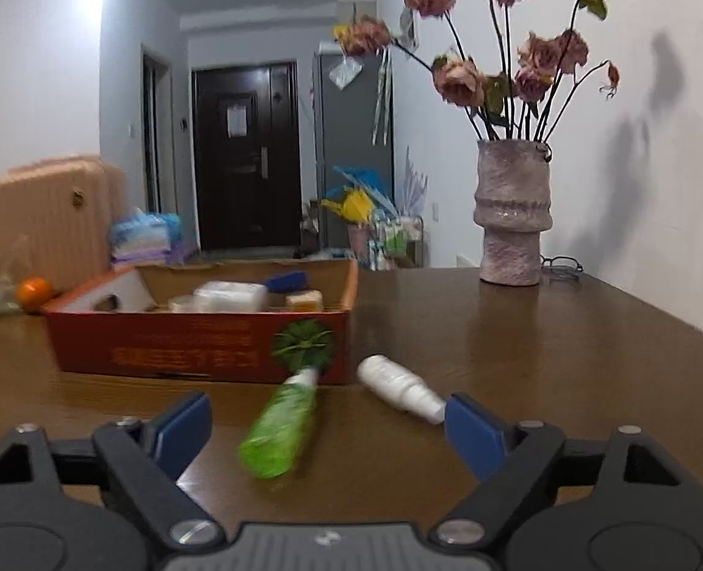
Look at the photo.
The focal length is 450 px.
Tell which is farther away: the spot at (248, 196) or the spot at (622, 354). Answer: The spot at (248, 196).
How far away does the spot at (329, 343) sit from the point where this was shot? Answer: Roughly 15.4 inches.
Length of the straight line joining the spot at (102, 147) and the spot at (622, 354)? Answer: Roughly 120.2 inches.
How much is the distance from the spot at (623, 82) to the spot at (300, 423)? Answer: Roughly 28.8 inches.
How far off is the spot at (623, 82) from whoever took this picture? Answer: Roughly 24.1 inches.
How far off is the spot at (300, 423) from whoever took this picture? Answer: Roughly 12.0 inches.
